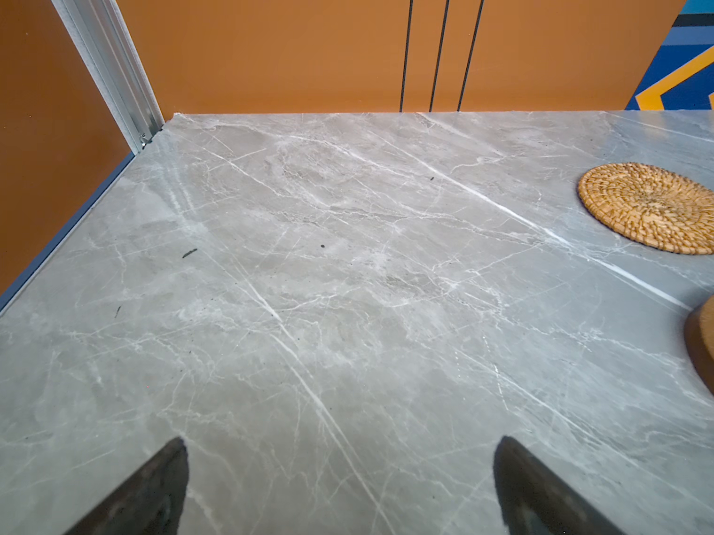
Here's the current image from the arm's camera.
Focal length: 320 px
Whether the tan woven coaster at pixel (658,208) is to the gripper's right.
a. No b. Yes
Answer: b
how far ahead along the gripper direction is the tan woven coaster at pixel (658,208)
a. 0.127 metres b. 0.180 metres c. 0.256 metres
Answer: b
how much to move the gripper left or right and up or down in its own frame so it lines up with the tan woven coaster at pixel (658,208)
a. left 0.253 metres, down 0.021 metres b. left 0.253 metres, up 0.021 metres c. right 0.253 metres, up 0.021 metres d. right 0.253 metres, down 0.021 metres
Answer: c
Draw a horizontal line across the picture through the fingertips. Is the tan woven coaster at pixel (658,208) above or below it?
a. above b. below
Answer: a
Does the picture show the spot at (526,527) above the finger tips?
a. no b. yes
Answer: a
